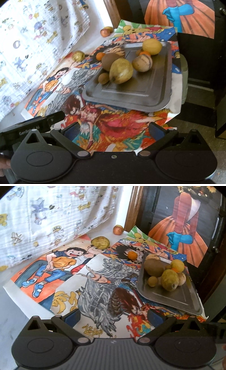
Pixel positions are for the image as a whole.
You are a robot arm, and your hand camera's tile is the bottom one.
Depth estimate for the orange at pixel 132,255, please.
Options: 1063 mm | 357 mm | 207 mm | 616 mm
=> 357 mm
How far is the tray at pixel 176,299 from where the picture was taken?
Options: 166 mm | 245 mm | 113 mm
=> 245 mm
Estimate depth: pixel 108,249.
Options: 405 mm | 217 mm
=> 405 mm
